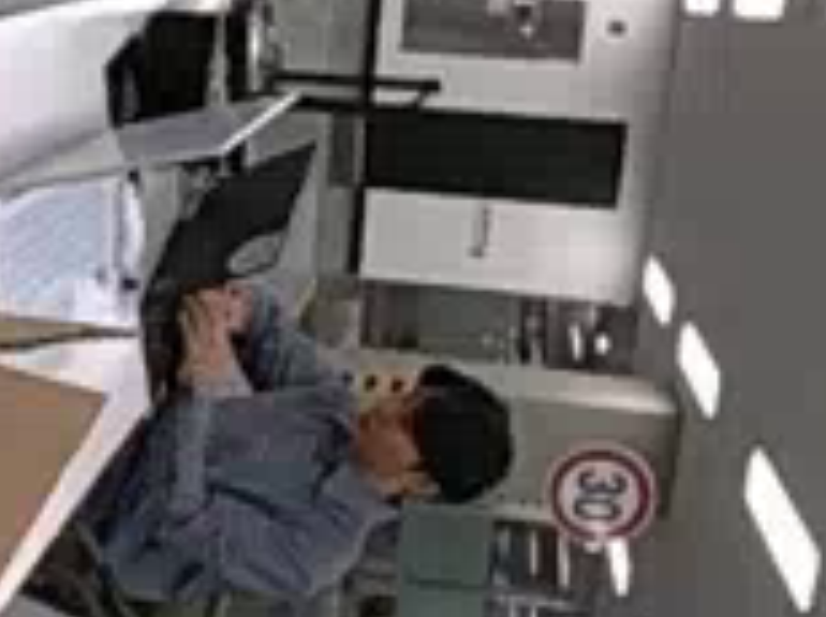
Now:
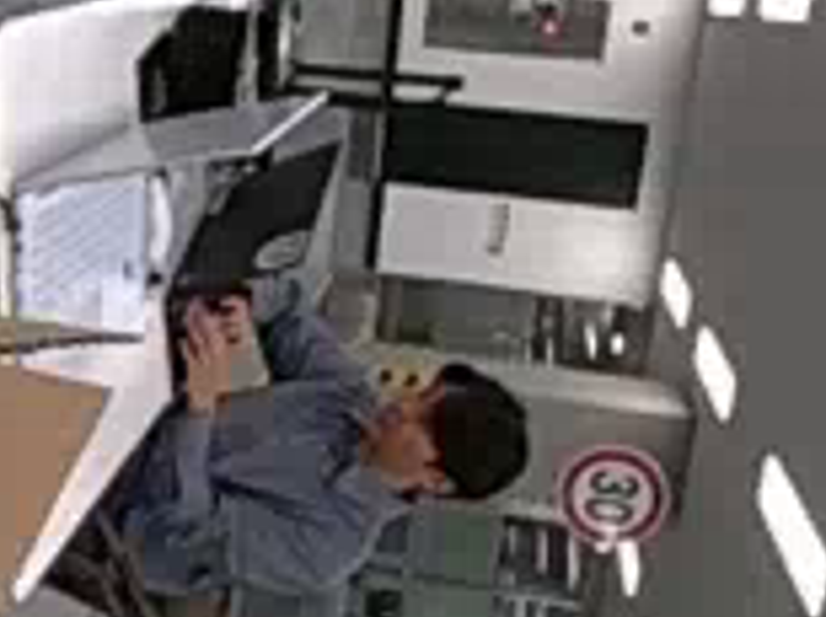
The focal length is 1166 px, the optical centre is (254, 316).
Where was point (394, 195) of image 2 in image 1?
[375, 201]
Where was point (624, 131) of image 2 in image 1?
[603, 131]
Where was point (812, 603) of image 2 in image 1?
[801, 598]
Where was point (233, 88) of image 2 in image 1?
[203, 92]
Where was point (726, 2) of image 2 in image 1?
[701, 1]
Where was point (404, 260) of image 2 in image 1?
[388, 265]
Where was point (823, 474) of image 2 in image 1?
[809, 470]
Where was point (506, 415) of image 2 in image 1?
[490, 416]
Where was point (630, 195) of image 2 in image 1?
[611, 195]
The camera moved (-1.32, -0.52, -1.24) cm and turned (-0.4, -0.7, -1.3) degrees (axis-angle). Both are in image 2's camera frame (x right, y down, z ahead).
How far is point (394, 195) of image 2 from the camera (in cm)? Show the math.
In image 1: (375, 201)
Lens distortion: small
Without the rotation = (375, 201) rotated by (0.4, 0.7, 1.3) degrees = (392, 196)
Shift in x = 392 - 394 = -2 px, too small to triangulate
Depth by eye: about 1049.3 cm
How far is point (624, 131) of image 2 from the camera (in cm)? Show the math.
In image 1: (603, 131)
Lens distortion: small
Without the rotation = (603, 131) rotated by (0.4, 0.7, 1.3) degrees = (623, 130)
Shift in x = 623 - 624 = -1 px, too small to triangulate
Depth by eye: about 971.9 cm
